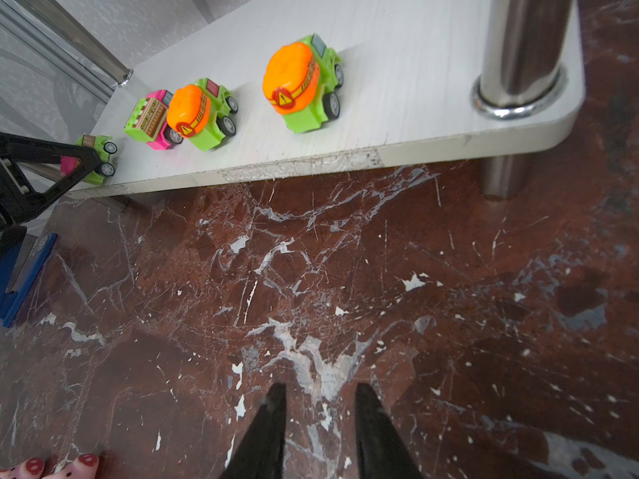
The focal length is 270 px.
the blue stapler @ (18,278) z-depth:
0.448 meters
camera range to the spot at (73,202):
0.499 meters
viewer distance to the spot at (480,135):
0.112 meters
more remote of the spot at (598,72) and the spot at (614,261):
The spot at (598,72)
